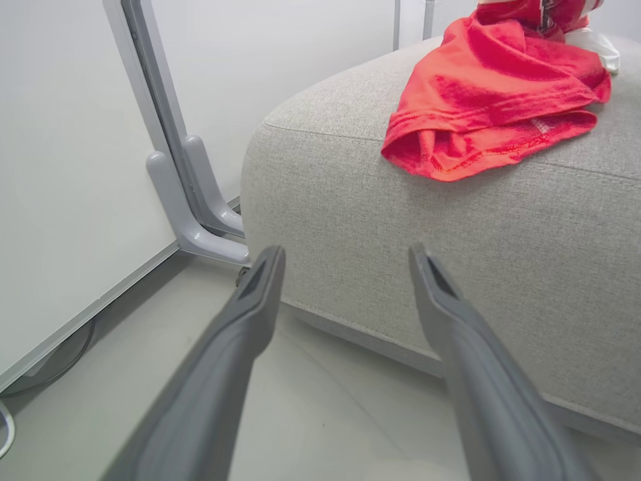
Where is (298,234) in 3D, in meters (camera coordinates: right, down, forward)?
(-0.022, -0.007, 0.345)

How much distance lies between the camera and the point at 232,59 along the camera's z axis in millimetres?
632

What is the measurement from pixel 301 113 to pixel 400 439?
0.396 meters

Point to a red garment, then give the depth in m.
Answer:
[497,93], 0.227 m

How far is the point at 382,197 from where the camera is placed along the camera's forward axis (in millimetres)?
273

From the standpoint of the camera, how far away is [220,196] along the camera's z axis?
68.6 cm

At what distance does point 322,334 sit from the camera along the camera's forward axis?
527mm

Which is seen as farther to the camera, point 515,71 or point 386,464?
point 386,464

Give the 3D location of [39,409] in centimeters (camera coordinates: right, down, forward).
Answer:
(-38.9, 23.3, 47.8)

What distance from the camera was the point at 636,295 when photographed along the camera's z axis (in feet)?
0.647

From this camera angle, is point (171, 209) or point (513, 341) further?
point (171, 209)

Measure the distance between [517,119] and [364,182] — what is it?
0.417 ft

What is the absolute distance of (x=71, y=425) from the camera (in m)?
0.455

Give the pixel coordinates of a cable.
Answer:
(11,431)

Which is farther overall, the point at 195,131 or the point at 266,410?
the point at 195,131

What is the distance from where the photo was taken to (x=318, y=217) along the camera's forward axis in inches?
12.52

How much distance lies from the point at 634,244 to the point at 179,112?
0.628m

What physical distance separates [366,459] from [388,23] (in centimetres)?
135.4

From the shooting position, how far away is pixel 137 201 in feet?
1.794
